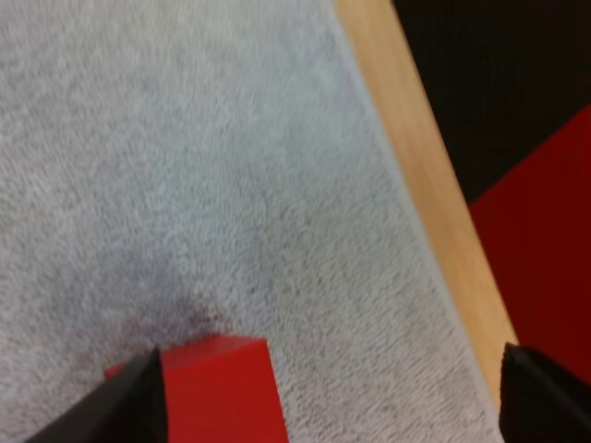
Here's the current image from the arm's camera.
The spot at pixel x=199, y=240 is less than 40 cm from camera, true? Yes.
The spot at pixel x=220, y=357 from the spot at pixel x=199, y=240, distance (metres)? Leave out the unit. 0.054
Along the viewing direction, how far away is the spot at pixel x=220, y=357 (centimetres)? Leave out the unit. 15.4
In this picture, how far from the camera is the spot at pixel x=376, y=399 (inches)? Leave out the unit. 8.9
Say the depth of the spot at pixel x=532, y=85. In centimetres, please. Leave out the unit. 55.8
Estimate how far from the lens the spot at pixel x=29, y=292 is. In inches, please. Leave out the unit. 6.6
